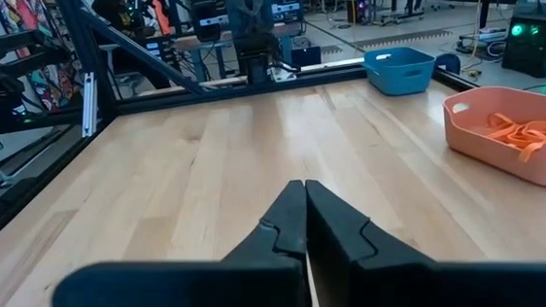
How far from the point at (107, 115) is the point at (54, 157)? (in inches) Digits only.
8
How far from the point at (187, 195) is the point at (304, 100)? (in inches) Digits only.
13
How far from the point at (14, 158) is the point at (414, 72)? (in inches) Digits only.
29
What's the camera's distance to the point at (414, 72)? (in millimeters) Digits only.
567
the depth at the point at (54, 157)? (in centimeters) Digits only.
55
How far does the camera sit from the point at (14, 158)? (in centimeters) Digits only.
56
